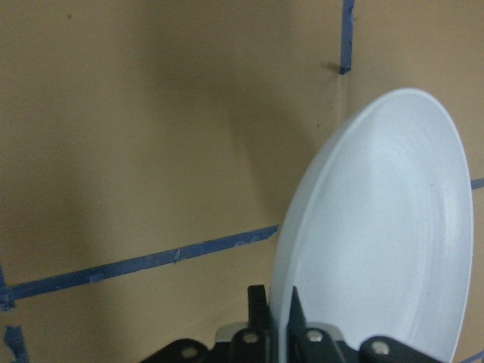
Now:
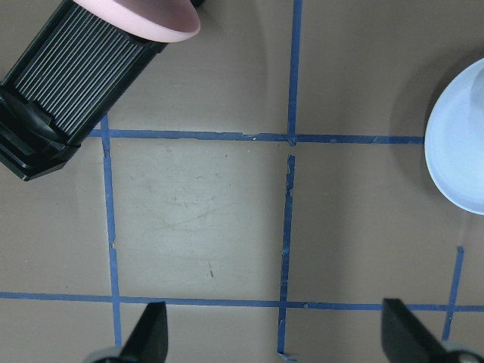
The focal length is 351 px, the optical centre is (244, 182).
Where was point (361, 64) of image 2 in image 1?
[120, 128]
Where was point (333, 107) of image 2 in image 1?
[81, 217]
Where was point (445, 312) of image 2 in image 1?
out of view
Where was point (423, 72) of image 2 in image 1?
[239, 127]
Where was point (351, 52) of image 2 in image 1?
[91, 107]
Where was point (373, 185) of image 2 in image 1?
[193, 325]
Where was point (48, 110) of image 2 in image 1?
out of view
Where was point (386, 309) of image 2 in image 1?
on the gripper
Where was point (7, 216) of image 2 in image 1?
out of view
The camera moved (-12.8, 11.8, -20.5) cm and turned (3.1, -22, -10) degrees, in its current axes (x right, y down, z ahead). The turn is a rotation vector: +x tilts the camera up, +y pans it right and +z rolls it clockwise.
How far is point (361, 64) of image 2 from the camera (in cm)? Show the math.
In image 1: (120, 128)
Lens distortion: small
Corrected for the turn = (120, 128) rotated by (-3.1, 22, 10) degrees = (268, 142)
Parallax in x = 268 - 361 = -93 px
Pixels from centre = 268 - 244 = 24 px
Depth = (focal length * move right - pixels from centre * move ahead) / parallax = (351 * (-12.8) - 24 * (-20.5)) / (-93) = (-4492.8 - (-492)) / (-93) = -4000.8 / (-93) = 43.0 cm
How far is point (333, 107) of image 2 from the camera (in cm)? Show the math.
In image 1: (81, 217)
Lens distortion: small
Corrected for the turn = (81, 217) rotated by (-3.1, 22, 10) degrees = (220, 217)
Parallax in x = 220 - 333 = -113 px
Pixels from centre = 220 - 244 = -24 px
Depth = (focal length * move right - pixels from centre * move ahead) / parallax = (351 * (-12.8) - (-24) * (-20.5)) / (-113) = (-4492.8 - 492) / (-113) = -4984.8 / (-113) = 44.1 cm
